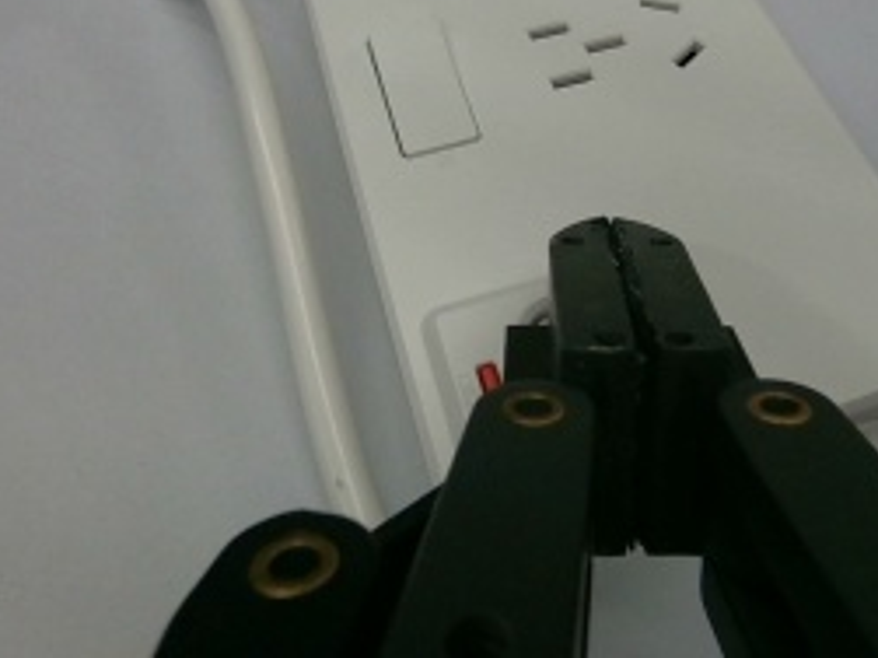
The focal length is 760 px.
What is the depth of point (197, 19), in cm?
17.6
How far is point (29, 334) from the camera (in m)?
0.13
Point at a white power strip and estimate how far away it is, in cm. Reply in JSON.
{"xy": [571, 85], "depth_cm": 13.6}
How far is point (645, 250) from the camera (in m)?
0.09
